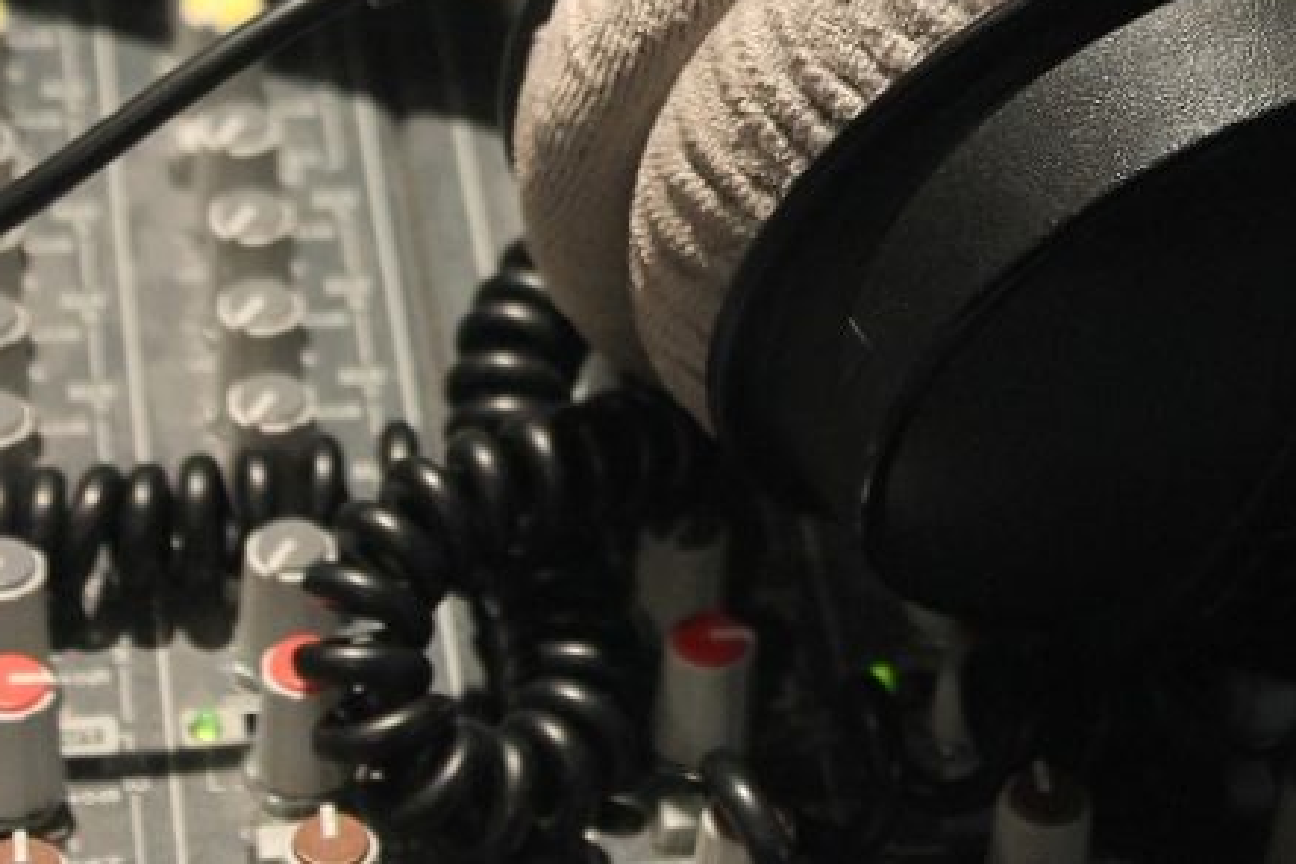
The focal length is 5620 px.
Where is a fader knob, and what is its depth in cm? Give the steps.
Pixel: (10, 744)
Edge pixels: (7, 830), (10, 653)
Size in pixels = √((10 - 7)² + (830 - 653)²) = 177 px
True size ≈ 1.8 cm
Distance from the camera = focal length · true size / size in pixels = 5620 · 1.8 / 177 = 57.2 cm
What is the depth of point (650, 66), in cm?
58.4
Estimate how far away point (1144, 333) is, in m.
0.565
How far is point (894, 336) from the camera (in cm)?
56.4
